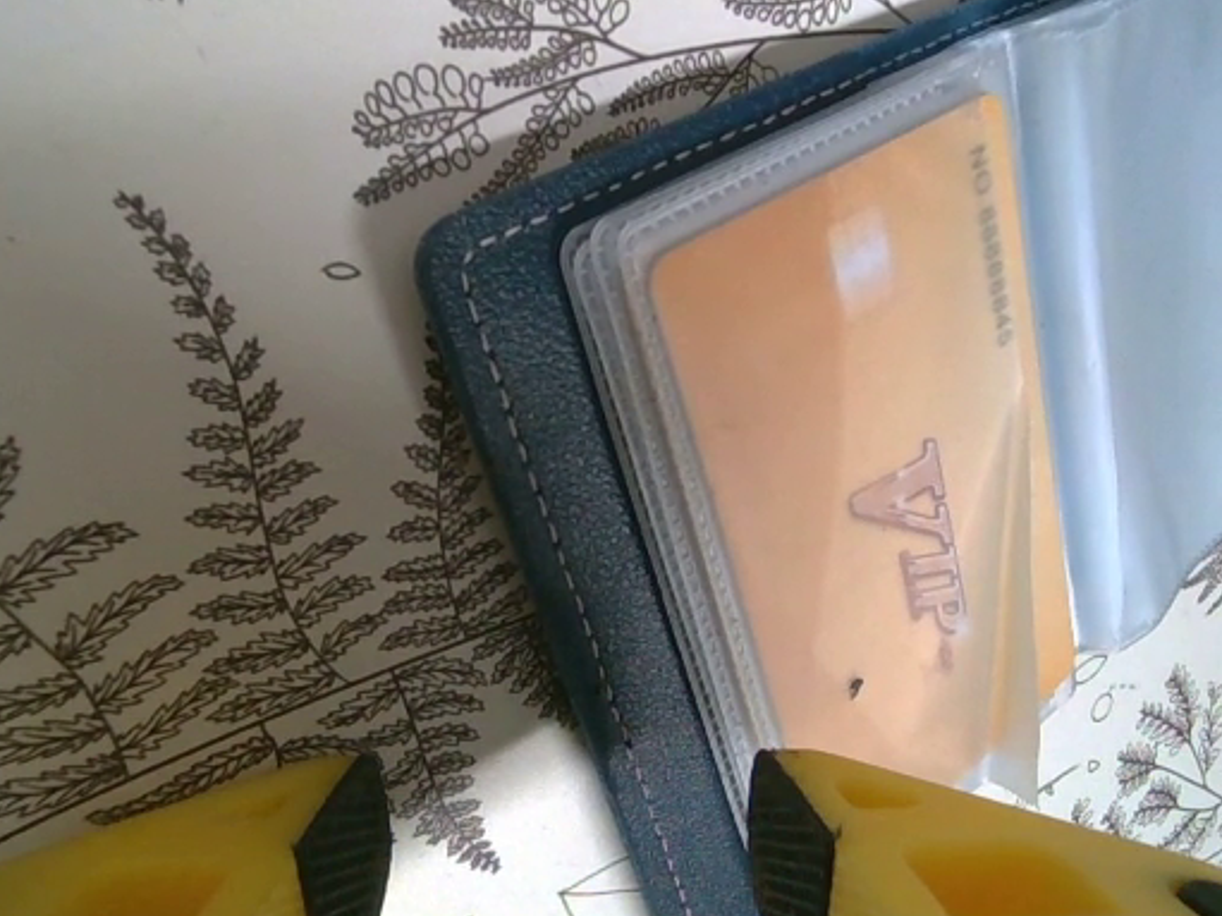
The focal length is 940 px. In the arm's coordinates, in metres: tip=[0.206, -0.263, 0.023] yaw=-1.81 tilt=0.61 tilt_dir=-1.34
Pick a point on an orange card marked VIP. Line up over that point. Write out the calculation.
Orange card marked VIP: pixel (847, 328)
Going straight down, the gripper lands at: (514, 745)
Error right in the image ~ 0.036 m
Error up in the image ~ 0.045 m
Image right, in the arm's axes = (cos(yaw), sin(yaw)) = (cos(-1.81), sin(-1.81)) = (-0.237, -0.972)
Image up, in the arm's axes = (-sin(yaw), cos(yaw)) = (0.972, -0.237)
Move = error right * image right + error up * image up = 0.036 * (-0.237, -0.972) + 0.045 * (0.972, -0.237) = (0.035, -0.046) m
Target = tip + move = (0.206, -0.263) + (0.035, -0.046) = (0.241, -0.309) m
Distance to move = sqrt(0.035**2 + (-0.046)**2) = 0.058 m
Lined up before the move (within 0.02 m)? 0.058 >= 0.02, so no
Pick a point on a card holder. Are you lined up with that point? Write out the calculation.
Card holder: pixel (491, 264)
Going straight down, the gripper lands at: (514, 745)
Error right in the image ~ -0.005 m
Error up in the image ~ 0.052 m
Image right, in the arm's axes = (cos(yaw), sin(yaw)) = (cos(-1.81), sin(-1.81)) = (-0.237, -0.972)
Image up, in the arm's axes = (-sin(yaw), cos(yaw)) = (0.972, -0.237)
Move = error right * image right + error up * image up = -0.005 * (-0.237, -0.972) + 0.052 * (0.972, -0.237) = (0.052, -0.007) m
Target = tip + move = (0.206, -0.263) + (0.052, -0.007) = (0.258, -0.270) m
Distance to move = sqrt(0.052**2 + (-0.007)**2) = 0.052 m
Lined up (within 0.02 m)? 0.052 >= 0.02, so no
